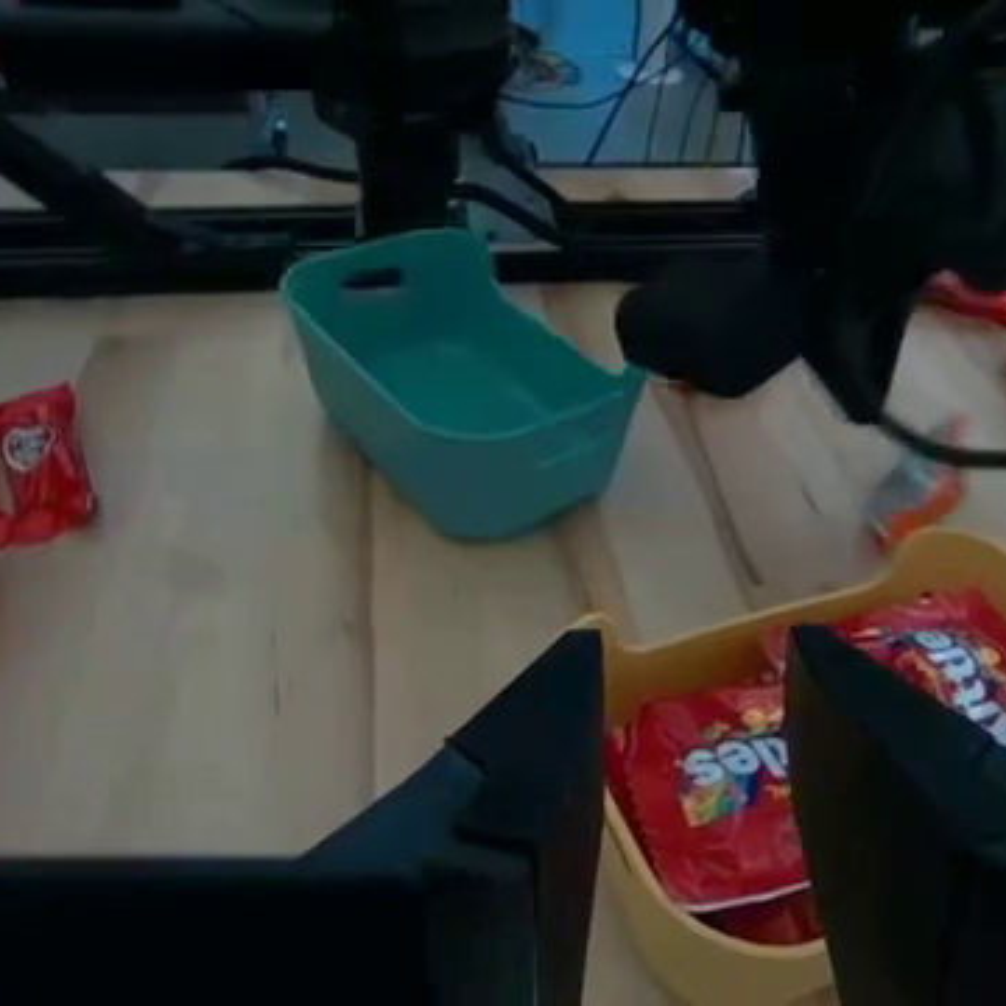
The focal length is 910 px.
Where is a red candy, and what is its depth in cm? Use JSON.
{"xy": [29, 423], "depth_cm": 36.4}
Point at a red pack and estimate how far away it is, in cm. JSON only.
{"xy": [700, 755], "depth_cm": 22.2}
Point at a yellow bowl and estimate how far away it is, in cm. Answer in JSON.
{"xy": [711, 968], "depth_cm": 19.8}
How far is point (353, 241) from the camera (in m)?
0.529
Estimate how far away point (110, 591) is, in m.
0.326
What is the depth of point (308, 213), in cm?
54.6
